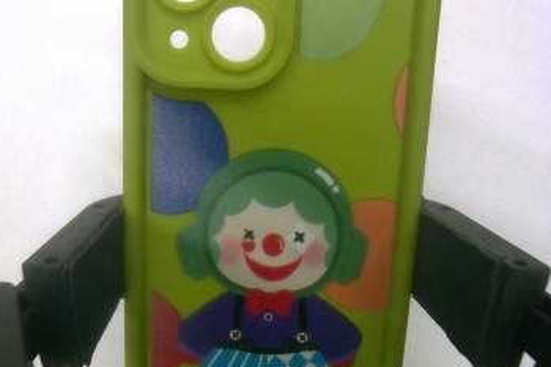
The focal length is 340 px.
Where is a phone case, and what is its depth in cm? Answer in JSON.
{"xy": [277, 100], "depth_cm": 7.4}
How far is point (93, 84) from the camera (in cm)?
19.7
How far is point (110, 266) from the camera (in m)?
0.073
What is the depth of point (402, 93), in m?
0.074
